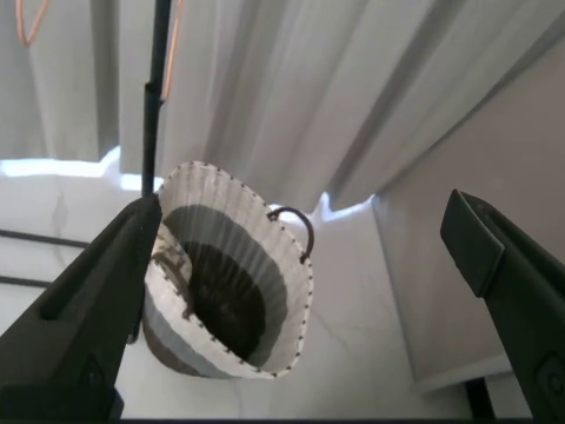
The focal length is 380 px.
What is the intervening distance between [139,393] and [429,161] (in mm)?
1255

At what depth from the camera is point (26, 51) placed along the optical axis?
3.321 feet

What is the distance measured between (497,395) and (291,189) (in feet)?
3.164

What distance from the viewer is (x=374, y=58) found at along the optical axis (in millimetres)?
1062

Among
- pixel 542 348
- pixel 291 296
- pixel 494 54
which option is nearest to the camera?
pixel 542 348

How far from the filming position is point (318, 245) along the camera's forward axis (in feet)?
4.807

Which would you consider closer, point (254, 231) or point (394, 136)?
point (254, 231)

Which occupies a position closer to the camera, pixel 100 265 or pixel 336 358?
pixel 100 265

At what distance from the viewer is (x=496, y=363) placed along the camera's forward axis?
3.400 feet

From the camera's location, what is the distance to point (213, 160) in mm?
1325

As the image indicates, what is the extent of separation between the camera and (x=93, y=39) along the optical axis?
99.3 centimetres

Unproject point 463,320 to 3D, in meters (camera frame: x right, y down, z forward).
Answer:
(0.556, 0.336, 1.176)

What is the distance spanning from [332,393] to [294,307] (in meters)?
0.461

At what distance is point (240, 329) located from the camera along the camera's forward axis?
110.1cm

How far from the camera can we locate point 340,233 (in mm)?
1533

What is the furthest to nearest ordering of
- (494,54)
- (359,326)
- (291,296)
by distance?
(359,326)
(494,54)
(291,296)

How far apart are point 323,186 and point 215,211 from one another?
53.4 centimetres

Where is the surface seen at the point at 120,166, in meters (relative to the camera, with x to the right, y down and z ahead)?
(-0.575, -0.161, 1.329)

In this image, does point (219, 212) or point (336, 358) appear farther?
point (336, 358)

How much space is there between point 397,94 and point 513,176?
425mm

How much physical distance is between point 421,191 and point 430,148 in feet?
0.553

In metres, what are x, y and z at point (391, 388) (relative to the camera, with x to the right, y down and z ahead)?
(0.360, 0.583, 1.258)

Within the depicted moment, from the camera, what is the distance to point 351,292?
140.4 cm
